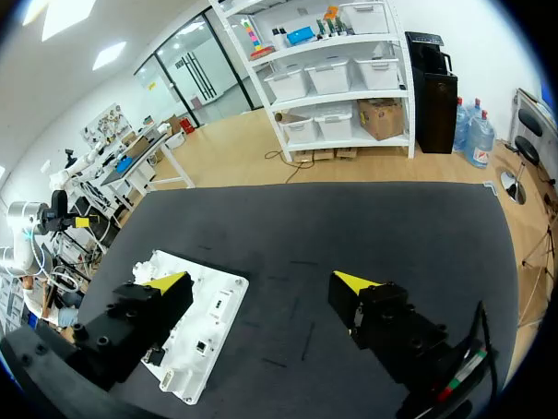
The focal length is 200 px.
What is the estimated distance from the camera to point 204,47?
2.166 m

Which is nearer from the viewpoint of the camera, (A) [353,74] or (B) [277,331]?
(B) [277,331]

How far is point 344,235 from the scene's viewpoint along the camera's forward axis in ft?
0.971

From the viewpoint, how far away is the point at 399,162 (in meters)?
1.231

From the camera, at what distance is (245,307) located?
27.1cm

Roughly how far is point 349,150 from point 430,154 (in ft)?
2.301

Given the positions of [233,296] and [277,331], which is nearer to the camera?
[277,331]

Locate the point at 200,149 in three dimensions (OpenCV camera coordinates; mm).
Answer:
(-1179, -904, 2694)

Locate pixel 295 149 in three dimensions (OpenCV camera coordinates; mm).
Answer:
(143, -502, 1597)

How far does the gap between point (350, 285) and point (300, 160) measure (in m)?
1.619

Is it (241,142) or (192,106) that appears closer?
(241,142)

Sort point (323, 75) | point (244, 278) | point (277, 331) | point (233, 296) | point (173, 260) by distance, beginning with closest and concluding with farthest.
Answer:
point (277, 331) < point (233, 296) < point (244, 278) < point (173, 260) < point (323, 75)

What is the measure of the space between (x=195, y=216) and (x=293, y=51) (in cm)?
123.5

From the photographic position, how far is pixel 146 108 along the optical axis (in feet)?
9.820

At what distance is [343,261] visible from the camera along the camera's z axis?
269 millimetres

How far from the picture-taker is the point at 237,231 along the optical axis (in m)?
0.387

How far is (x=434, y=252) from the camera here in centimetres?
21.4

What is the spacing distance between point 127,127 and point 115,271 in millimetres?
3803

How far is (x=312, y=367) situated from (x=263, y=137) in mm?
2265

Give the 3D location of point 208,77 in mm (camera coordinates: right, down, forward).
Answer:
(-1170, -2275, 2623)

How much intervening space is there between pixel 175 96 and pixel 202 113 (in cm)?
68.9

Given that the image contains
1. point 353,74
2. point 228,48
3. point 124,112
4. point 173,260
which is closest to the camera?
point 173,260

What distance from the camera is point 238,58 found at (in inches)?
90.97
